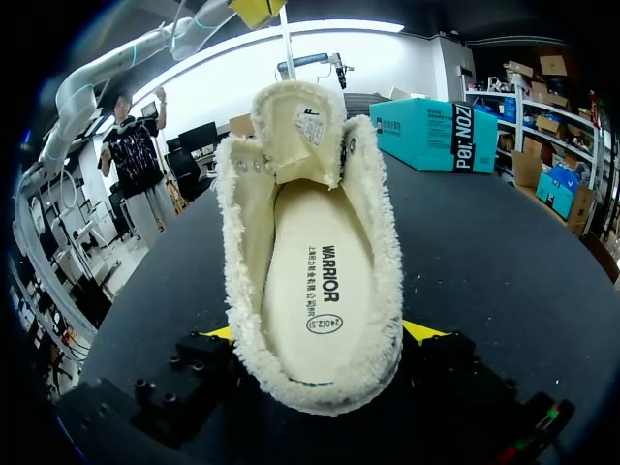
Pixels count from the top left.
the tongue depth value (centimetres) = 12.8
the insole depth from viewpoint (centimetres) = 11.1
